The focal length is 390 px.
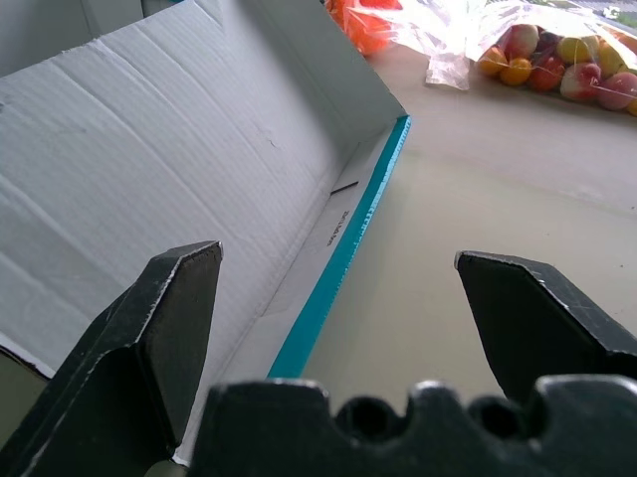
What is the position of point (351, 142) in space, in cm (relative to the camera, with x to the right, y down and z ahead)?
(2.8, -7.2, 29.0)

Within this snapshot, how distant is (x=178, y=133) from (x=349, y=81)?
134 mm

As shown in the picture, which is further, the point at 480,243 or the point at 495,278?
the point at 480,243

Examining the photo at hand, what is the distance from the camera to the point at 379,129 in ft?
0.930

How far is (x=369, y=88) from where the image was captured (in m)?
0.271

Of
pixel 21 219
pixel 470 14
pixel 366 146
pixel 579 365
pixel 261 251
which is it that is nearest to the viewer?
pixel 579 365

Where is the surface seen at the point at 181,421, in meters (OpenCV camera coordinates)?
(-0.023, 0.032, 0.068)

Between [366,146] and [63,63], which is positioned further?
[366,146]

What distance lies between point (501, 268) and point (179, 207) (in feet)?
0.456

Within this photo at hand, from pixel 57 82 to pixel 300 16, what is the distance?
158mm

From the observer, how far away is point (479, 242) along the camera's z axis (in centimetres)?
22.3

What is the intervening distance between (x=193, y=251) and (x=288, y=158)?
16.8 cm

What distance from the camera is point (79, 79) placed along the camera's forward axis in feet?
0.529

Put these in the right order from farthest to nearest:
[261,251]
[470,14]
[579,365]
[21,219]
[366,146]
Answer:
[470,14]
[366,146]
[261,251]
[21,219]
[579,365]

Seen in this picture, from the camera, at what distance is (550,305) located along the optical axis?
6.6 cm

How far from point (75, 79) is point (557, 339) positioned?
188 mm

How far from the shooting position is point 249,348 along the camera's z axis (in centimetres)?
17.0

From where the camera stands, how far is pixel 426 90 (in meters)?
0.373

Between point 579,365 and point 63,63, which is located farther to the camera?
point 63,63

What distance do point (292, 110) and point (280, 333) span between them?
15.6 centimetres

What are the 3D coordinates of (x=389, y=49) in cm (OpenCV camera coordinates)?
(8.2, -20.5, 42.0)

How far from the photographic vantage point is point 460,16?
1.392 feet

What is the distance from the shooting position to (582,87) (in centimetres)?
37.0
